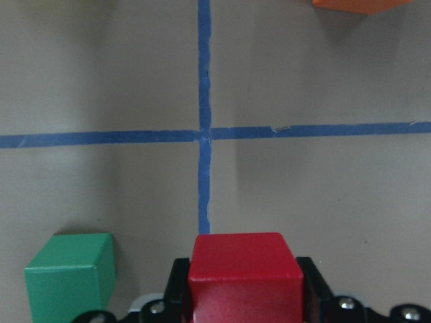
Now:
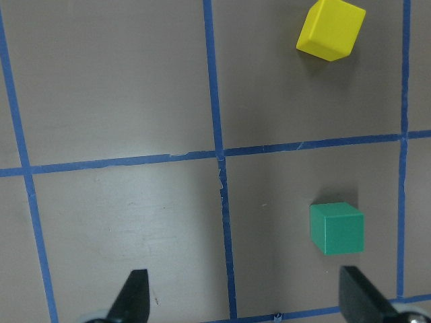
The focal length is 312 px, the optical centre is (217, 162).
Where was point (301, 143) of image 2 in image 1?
[24, 137]
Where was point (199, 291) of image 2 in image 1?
out of view
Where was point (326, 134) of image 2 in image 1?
[69, 124]
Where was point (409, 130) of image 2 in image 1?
[213, 125]
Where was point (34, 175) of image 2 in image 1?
out of view
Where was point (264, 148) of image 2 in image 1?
out of view
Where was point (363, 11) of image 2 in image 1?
out of view
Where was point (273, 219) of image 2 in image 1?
out of view
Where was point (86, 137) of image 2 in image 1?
out of view
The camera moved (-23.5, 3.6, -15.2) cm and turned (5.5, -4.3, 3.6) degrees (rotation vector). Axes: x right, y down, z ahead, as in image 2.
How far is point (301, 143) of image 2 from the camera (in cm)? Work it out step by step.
Match in image 1: (24, 137)
Lens distortion: small
Corrected for the turn = (24, 137) rotated by (-5.5, 4.3, -3.6) degrees = (55, 178)
Shift in x = 55 − 301 = -246 px
Pixels from centre = 55 − 217 = -162 px
Depth = (focal length × move right − pixels from centre × move ahead) ÷ shift = (312 × (-23.5) − (-162) × (-15.2)) ÷ (-246) = (-7332 − 2462.4) ÷ (-246) = -9794.4 ÷ (-246) = 39.8 cm
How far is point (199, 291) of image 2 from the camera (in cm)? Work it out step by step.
Match in image 1: out of view, so can't triangulate
Estimated depth ≈ 42.3 cm
